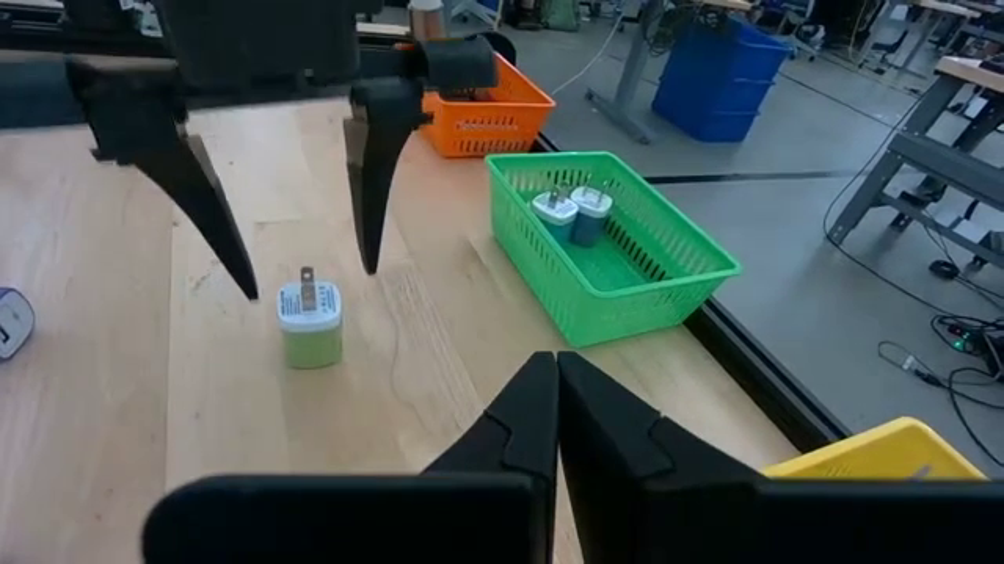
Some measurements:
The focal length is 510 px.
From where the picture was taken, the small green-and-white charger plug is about 240 mm away.
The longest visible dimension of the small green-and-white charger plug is 52 mm.
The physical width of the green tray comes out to 159 mm.
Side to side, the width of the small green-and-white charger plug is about 28 mm.
